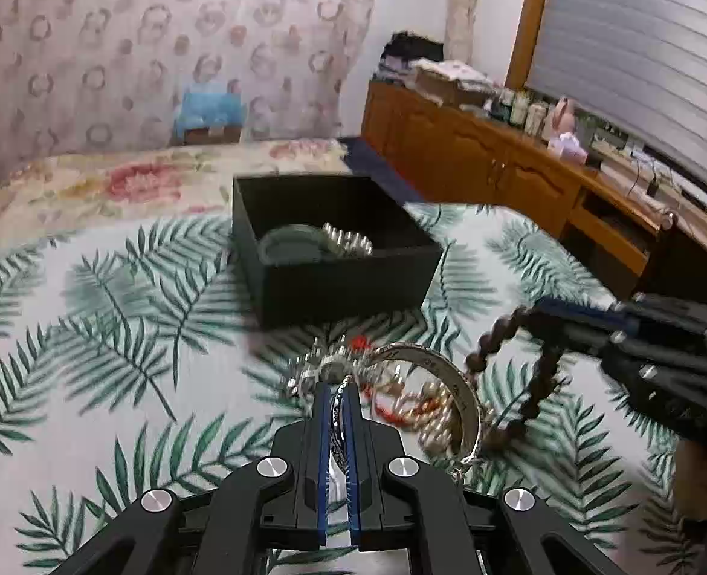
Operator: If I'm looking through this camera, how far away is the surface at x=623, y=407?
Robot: 240 mm
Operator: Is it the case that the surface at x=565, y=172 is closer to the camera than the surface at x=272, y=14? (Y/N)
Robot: Y
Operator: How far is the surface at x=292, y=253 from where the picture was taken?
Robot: 307 mm
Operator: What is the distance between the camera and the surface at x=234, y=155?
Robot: 1225 mm
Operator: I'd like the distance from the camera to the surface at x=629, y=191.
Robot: 1145 mm
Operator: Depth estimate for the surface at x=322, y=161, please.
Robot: 1309 mm
